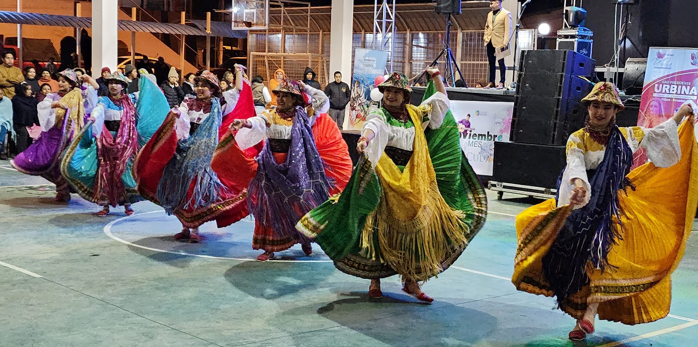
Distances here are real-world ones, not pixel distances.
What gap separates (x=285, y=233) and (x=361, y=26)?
554 inches

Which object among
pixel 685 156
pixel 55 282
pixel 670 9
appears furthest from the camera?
pixel 670 9

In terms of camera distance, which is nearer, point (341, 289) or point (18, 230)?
point (341, 289)

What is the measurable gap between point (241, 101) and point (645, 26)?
6.56 m

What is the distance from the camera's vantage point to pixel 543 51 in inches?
379

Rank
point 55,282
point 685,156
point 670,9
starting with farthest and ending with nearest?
point 670,9, point 55,282, point 685,156

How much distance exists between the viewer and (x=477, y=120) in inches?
436

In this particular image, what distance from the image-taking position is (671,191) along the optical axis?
14.3 feet

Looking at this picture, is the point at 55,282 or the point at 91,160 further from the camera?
the point at 91,160

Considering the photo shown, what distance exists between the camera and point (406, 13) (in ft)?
60.5

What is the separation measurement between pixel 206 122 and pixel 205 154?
0.30 metres

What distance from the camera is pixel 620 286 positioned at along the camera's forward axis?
13.6ft

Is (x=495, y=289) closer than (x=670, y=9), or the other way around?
(x=495, y=289)

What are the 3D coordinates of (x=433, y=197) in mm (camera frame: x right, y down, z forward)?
(544, 152, 4962)

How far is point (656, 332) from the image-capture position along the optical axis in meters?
4.61

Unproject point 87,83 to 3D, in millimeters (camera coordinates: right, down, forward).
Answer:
(-2930, -1008, 8660)

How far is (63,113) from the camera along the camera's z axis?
901 cm

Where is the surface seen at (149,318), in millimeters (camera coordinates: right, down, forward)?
(-1169, 847, 4532)

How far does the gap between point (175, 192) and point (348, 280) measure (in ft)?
6.71

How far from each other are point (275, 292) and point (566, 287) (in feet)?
6.49

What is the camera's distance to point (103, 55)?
47.4ft

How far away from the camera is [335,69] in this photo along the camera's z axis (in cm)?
1572

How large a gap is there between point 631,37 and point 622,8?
0.44 m
